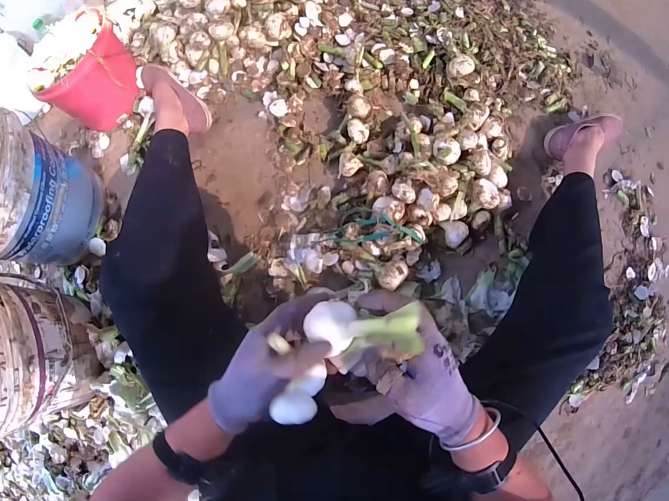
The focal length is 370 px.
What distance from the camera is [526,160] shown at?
2.454 feet

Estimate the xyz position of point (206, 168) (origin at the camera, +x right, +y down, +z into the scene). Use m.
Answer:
(-0.282, -0.182, 0.762)

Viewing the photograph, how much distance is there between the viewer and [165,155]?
1.997 ft

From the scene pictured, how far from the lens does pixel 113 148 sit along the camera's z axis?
78.8cm

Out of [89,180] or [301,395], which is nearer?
[301,395]

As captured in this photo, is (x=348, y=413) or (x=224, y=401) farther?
(x=348, y=413)

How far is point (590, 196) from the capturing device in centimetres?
60.6

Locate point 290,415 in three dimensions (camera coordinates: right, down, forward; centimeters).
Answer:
(-3.8, 15.3, 31.3)

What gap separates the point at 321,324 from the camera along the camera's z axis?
0.34m

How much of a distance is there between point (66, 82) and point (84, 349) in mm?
560

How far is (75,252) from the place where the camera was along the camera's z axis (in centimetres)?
71.4

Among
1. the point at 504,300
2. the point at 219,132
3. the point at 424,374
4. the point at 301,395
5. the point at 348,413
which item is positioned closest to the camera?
the point at 424,374

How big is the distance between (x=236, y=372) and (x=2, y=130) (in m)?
0.58

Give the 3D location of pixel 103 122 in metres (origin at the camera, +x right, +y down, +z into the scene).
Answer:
(-0.597, -0.332, 0.772)

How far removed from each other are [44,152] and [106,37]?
0.29 metres

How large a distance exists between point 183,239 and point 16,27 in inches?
37.65

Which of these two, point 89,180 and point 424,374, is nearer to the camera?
point 424,374

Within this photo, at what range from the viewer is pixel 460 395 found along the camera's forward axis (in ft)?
0.99

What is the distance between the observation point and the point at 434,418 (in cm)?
29.4

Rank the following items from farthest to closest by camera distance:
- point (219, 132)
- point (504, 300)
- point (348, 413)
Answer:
point (219, 132), point (504, 300), point (348, 413)

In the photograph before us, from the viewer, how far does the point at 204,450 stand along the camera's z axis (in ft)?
1.02

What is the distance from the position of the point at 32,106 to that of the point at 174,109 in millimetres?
647

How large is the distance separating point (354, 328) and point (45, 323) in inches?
23.32
